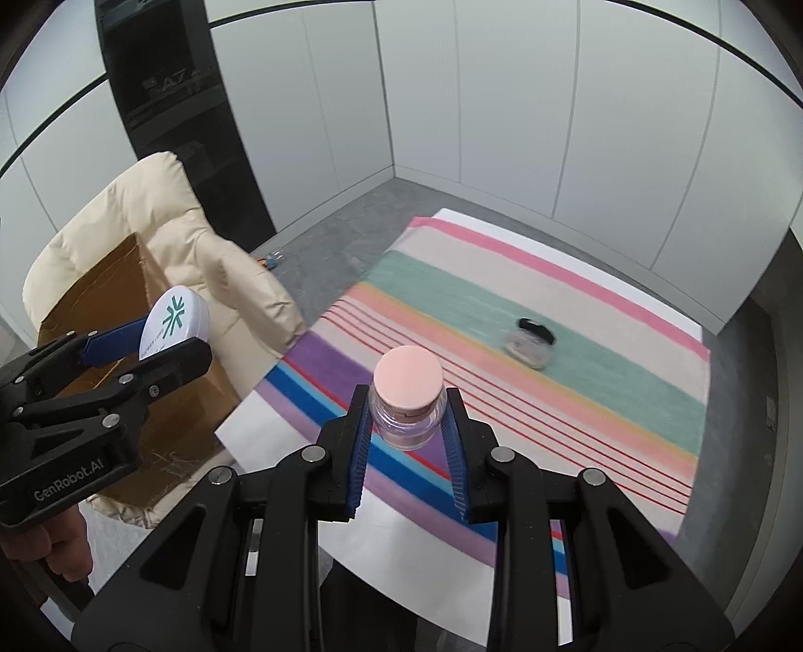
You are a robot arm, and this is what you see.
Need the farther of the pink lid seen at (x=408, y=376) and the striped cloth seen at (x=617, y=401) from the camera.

striped cloth

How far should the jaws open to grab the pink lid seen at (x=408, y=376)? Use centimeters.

1.9

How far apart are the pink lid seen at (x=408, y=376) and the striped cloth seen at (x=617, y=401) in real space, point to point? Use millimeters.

352

